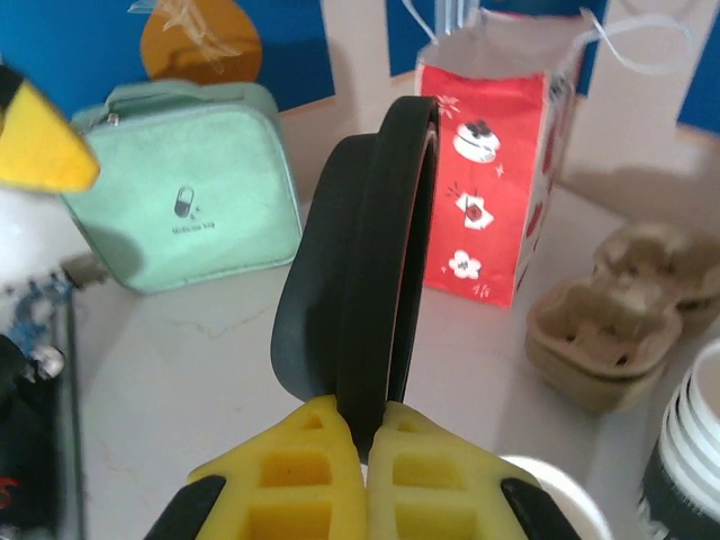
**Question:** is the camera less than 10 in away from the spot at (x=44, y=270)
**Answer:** no

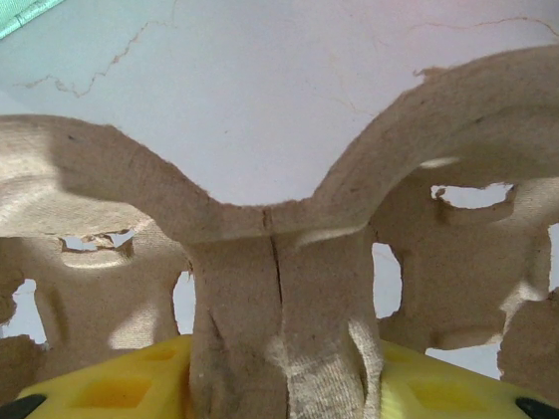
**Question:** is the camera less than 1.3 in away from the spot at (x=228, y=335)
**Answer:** no

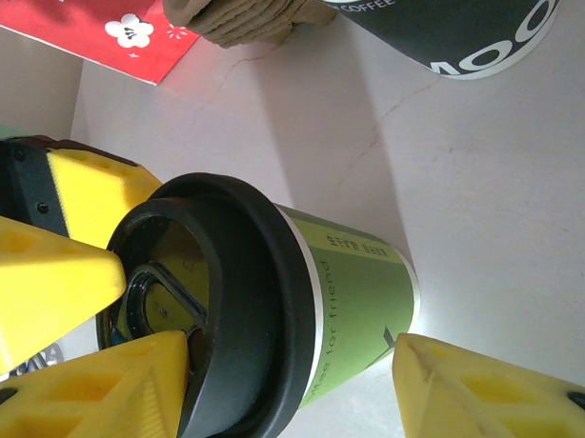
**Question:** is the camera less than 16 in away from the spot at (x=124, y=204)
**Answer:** yes

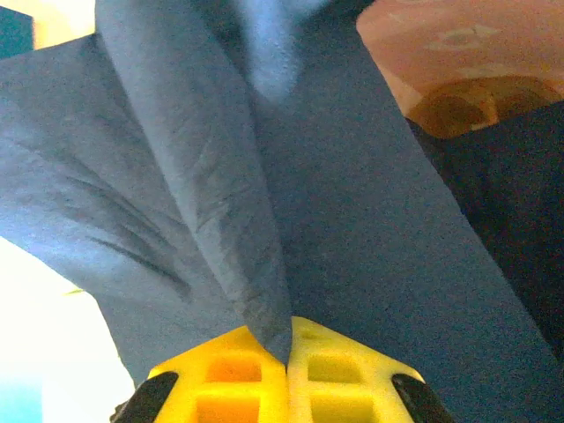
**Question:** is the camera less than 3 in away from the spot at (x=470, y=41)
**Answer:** no

